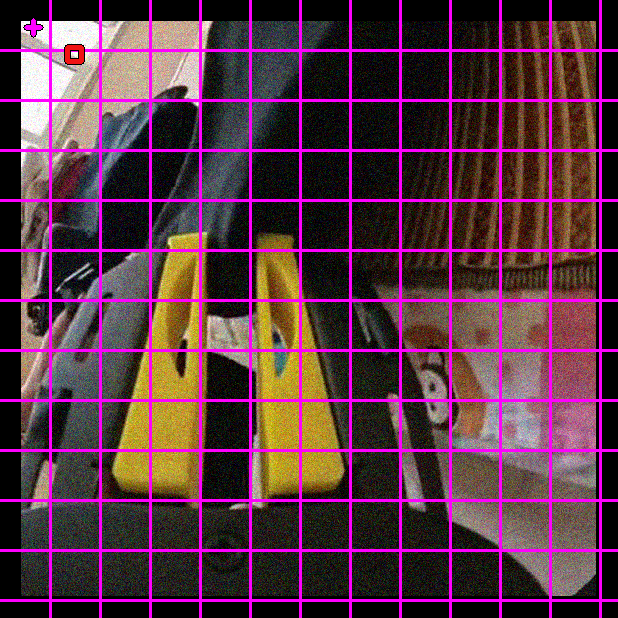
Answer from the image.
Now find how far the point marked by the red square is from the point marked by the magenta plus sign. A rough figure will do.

Best guess: 0.3 metres.

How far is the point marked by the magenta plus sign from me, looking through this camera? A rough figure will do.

Looks like 1.5 metres.

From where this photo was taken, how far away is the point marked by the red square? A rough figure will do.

1.6 metres, roughly.

